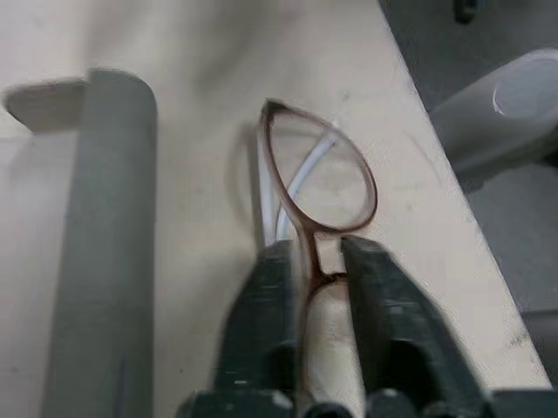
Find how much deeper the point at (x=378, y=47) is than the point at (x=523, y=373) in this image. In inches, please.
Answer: about 1.9 inches
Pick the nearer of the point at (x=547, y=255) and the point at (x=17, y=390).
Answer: the point at (x=17, y=390)
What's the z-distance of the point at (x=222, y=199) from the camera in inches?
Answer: about 5.3 inches
